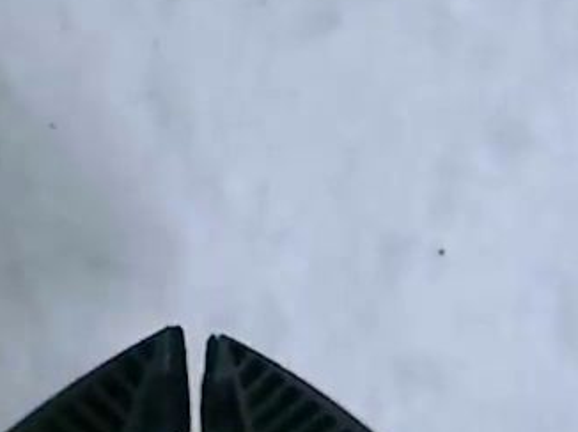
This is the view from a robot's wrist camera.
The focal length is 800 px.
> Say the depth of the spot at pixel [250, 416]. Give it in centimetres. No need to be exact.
About 11 cm.
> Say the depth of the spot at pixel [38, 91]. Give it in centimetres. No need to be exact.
About 13 cm.
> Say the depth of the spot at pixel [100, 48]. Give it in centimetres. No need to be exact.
About 13 cm.
